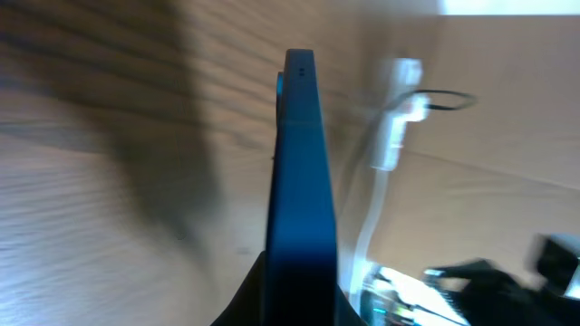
Operator: Which one is deeper in the image, the spot at (473, 235) or the spot at (477, 293)?
Robot: spot at (473, 235)
Operator: How far is the spot at (473, 235) to the spot at (414, 46), in centimetres? Number only.
Robot: 58.6
Operator: Say the depth of the spot at (143, 26). Use centimetres. Number only.
Robot: 12.6
Operator: Please report the distance between the lens and the spot at (414, 46). Use centimetres. Number only.
Robot: 60.2
Operator: Estimate depth: the spot at (227, 163). Use centimetres. Number only.
Robot: 19.6
